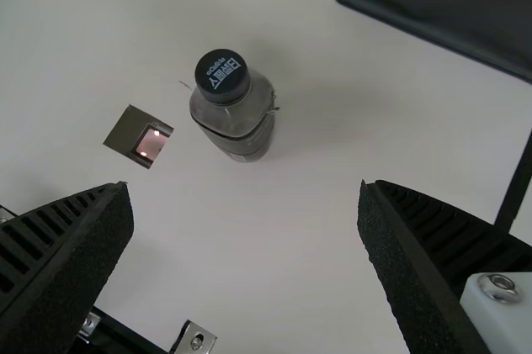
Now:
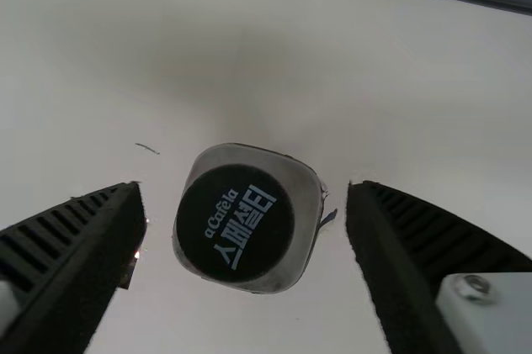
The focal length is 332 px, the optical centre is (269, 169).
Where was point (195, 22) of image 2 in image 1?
[236, 15]
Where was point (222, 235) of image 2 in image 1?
[214, 75]
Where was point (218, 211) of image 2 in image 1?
[214, 65]
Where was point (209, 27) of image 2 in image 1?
[244, 20]
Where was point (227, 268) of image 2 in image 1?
[213, 89]
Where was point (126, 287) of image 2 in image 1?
[149, 166]
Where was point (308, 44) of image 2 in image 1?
[305, 43]
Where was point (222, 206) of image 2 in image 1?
[217, 63]
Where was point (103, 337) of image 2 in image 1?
hidden
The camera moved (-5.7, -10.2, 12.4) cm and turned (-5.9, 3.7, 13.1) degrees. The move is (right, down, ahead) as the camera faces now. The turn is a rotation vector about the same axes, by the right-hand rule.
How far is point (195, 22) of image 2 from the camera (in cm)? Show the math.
Match in image 1: (236, 15)
Lens distortion: small
Corrected for the turn = (236, 15) rotated by (5.9, -3.7, -13.1) degrees = (171, -16)
Shift in y = -16 - 22 = -38 px
Pixels from centre = -16 - 169 = -185 px
Depth = (focal length * move down - pixels from centre * move ahead) / shift = (332 * (-10.2) - (-185) * 12.4) / (-38) = (-3386.4 - (-2294)) / (-38) = -1092.4 / (-38) = 28.7 cm
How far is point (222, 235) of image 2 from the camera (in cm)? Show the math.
Match in image 1: (214, 75)
Lens distortion: small
Corrected for the turn = (214, 75) rotated by (5.9, -3.7, -13.1) degrees = (165, 54)
Shift in y = 54 - 235 = -181 px
Pixels from centre = 54 - 169 = -115 px
Depth = (focal length * move down - pixels from centre * move ahead) / shift = (332 * (-10.2) - (-115) * 12.4) / (-181) = (-3386.4 - (-1426)) / (-181) = -1960.4 / (-181) = 10.8 cm
